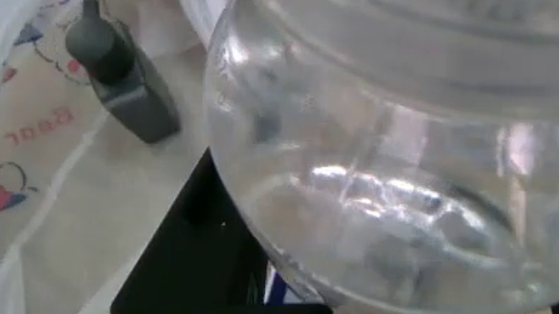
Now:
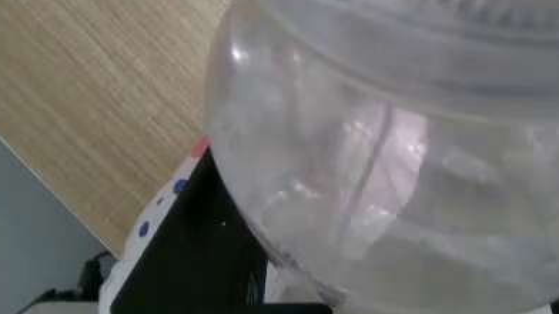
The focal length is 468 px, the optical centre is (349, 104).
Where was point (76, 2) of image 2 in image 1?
out of view
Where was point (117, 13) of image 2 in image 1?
out of view
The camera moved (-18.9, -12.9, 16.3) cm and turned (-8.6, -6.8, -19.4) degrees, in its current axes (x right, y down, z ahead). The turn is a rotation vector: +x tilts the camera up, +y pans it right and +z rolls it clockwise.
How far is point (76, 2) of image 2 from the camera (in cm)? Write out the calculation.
In image 1: out of view, so can't triangulate
Depth ≈ 22.7 cm
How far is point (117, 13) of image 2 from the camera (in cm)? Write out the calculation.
In image 1: out of view, so can't triangulate
Depth ≈ 22.6 cm
